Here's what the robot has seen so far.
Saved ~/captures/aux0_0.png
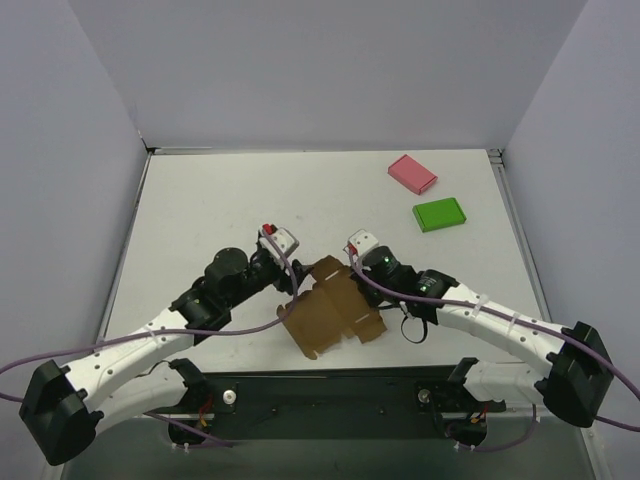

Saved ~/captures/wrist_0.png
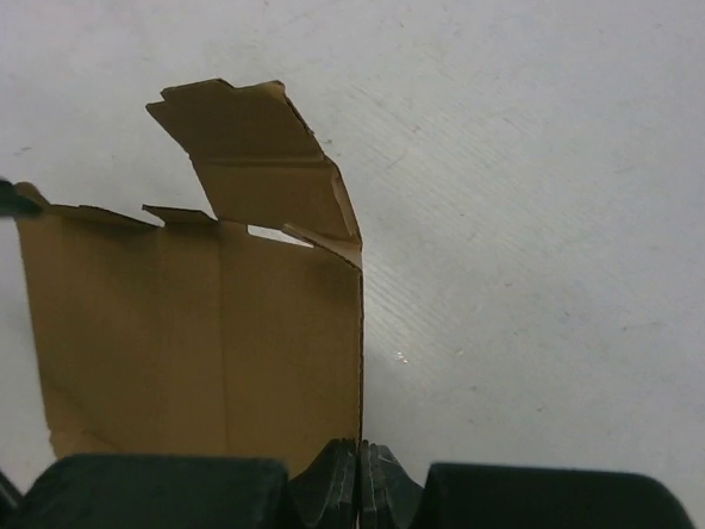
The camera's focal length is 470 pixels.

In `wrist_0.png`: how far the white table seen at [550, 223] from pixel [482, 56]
About 4.6 inches.
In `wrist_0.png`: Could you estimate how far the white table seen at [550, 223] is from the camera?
About 10.7 inches.
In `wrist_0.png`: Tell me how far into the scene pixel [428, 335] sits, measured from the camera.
About 10.3 inches.
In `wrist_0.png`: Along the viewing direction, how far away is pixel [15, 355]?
About 10.5 inches.
